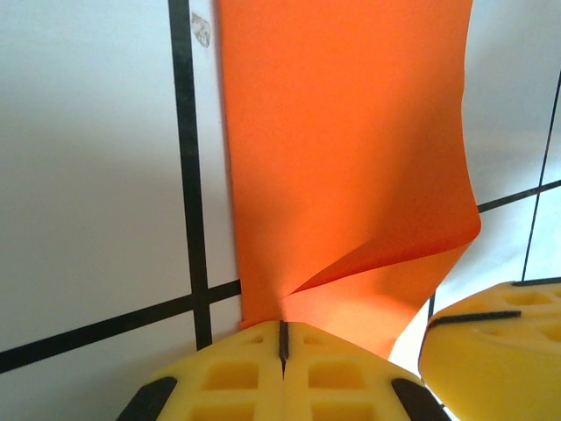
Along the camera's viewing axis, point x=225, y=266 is 0.08 meters out.
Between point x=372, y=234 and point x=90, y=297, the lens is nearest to point x=90, y=297.
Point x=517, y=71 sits 0.15 meters from the camera.
